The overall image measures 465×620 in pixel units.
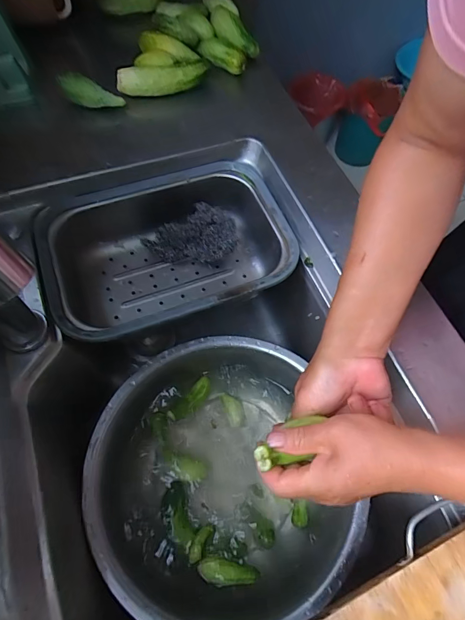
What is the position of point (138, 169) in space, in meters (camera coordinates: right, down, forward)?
(-0.136, -0.202, 0.528)

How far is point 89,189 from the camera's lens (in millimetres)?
519

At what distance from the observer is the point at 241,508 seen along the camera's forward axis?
0.481 meters

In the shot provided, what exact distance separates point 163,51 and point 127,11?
7.46 inches

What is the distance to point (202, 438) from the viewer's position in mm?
522

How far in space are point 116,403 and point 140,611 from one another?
225 millimetres

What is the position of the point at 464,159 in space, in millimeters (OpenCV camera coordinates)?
(207, -134, 328)

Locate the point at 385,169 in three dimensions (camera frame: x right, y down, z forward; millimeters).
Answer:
(142, -130, 340)

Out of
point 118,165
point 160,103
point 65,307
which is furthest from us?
point 160,103

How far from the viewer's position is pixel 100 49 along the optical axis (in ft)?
2.194

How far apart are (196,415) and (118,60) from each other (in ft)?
2.134

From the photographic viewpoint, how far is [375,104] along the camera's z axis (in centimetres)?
161.4

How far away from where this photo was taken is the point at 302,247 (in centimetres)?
50.5

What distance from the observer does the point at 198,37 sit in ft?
2.027

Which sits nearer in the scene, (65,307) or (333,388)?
(333,388)

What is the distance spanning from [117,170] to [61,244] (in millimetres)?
136

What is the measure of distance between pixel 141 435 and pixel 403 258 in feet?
1.343

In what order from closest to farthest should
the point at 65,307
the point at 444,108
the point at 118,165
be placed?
the point at 444,108, the point at 65,307, the point at 118,165

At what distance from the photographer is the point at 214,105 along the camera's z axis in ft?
2.073

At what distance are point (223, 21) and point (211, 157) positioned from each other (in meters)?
0.281

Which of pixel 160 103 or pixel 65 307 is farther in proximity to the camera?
pixel 160 103

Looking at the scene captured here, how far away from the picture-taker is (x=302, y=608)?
0.401m

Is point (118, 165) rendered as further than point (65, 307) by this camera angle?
Yes
